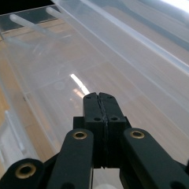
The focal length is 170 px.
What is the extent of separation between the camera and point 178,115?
12.17 inches

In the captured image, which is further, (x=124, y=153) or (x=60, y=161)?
(x=124, y=153)

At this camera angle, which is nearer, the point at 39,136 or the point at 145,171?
the point at 145,171

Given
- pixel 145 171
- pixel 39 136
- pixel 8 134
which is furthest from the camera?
pixel 39 136

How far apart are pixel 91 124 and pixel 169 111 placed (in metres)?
0.272

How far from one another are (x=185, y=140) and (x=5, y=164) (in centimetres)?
27.8

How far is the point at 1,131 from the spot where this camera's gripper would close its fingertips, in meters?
0.176

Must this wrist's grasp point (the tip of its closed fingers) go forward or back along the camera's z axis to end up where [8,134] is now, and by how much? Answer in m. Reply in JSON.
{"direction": "forward", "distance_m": 0.106}

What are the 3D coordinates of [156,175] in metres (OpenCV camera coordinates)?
(0.018, 0.023, 0.051)

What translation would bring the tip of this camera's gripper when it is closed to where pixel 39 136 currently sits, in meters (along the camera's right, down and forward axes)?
(-0.099, 0.068, 0.182)

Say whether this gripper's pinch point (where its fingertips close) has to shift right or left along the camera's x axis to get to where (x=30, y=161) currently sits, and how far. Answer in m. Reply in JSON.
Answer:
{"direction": "left", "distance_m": 0.023}

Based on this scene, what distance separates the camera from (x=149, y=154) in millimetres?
60

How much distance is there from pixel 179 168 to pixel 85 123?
0.041 metres

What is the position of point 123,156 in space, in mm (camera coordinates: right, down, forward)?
(13, 28, 77)

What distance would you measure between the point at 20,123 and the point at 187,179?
0.189 metres

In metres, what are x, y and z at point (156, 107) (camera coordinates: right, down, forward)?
(0.113, 0.024, 0.324)

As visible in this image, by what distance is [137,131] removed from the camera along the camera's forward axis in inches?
2.87

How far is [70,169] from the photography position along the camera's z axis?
52 millimetres

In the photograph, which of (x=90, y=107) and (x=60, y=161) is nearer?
(x=60, y=161)

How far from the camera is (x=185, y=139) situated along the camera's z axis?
29.6 cm

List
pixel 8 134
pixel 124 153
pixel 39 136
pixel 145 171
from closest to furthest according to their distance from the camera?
pixel 145 171 < pixel 124 153 < pixel 8 134 < pixel 39 136

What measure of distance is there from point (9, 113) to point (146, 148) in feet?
0.624

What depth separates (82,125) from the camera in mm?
88

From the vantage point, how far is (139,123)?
1.012ft

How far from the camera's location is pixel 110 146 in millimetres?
80

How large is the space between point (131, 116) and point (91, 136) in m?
0.255

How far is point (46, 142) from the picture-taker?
0.952 ft
